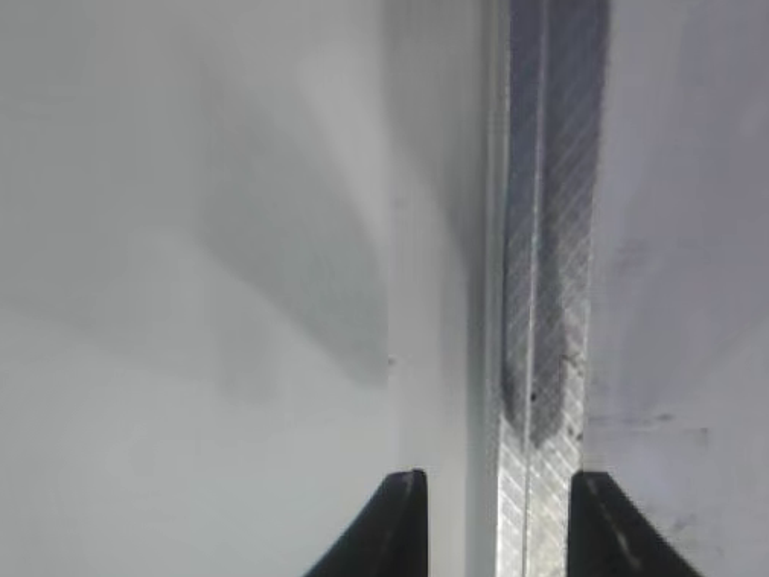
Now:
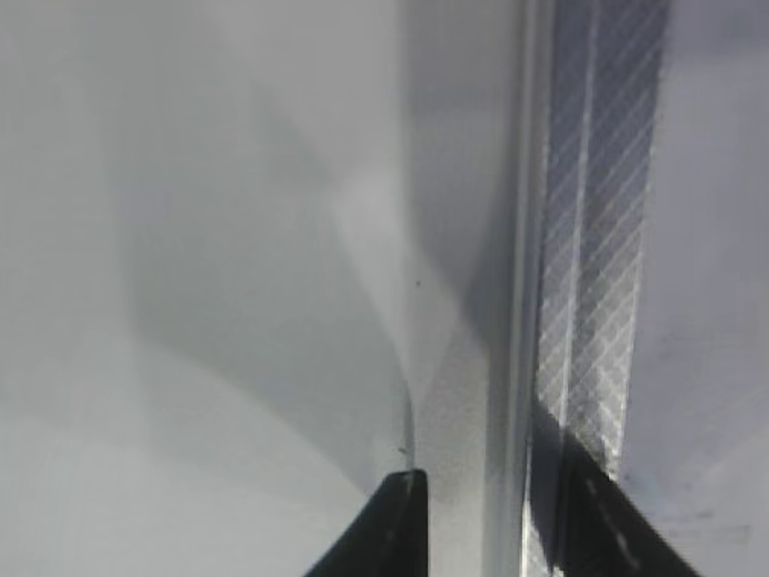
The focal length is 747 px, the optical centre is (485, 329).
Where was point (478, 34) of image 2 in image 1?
out of view
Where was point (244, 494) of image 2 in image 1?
[248, 396]
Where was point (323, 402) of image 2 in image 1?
[317, 310]
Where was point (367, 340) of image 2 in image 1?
[355, 252]
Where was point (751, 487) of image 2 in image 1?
[712, 394]
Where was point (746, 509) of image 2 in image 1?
[709, 415]
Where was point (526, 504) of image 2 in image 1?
[505, 409]
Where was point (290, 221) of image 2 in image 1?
[282, 139]
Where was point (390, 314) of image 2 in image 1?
[375, 227]
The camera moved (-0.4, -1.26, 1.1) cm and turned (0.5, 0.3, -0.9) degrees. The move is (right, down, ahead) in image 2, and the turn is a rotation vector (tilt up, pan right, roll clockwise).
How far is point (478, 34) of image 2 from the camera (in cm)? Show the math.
Same point in image 1: out of view, so can't triangulate
Estimated depth ≈ 9.1 cm
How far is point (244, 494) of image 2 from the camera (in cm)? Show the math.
Same point in image 1: (248, 396)
Lens distortion: small
Without the rotation = (248, 396) rotated by (-0.5, -0.3, 0.9) degrees = (242, 399)
Parallax in y = 399 - 494 = -95 px
Pixels from centre = 399 - 329 = 70 px
Depth = (focal length · move down - pixels from centre · move ahead) / parallax = (747 · (-1.26) - 70 · 1.1) / (-95) = (-941.22 - 77) / (-95) = -1018.22 / (-95) = 10.7 cm
